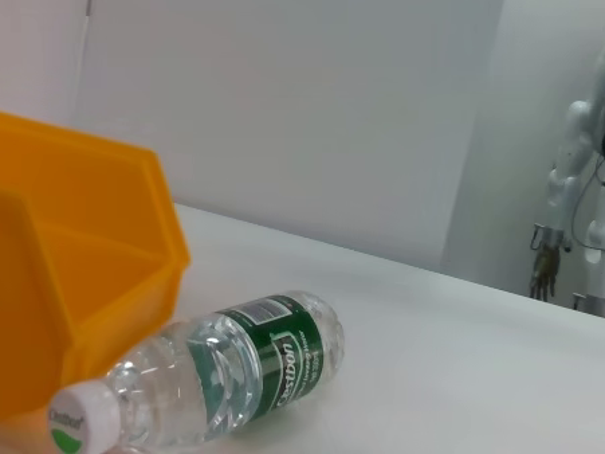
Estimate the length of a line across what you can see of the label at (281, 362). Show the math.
Physical size ~ 5.7 cm
Edge pixels: (263, 298), (292, 400)
Size in the image = sqrt((292 - 263)**2 + (400 - 298)**2) = 106 px
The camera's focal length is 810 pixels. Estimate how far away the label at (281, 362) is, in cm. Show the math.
Distance from the camera = focal length * physical size / size in the image = 810 * 5.7 / 106 = 43.6 cm
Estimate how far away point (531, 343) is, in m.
0.648
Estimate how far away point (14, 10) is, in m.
0.714
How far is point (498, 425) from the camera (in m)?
0.499
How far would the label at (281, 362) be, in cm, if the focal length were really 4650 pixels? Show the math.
Distance from the camera = focal length * physical size / size in the image = 4650 * 5.7 / 106 = 250.0 cm
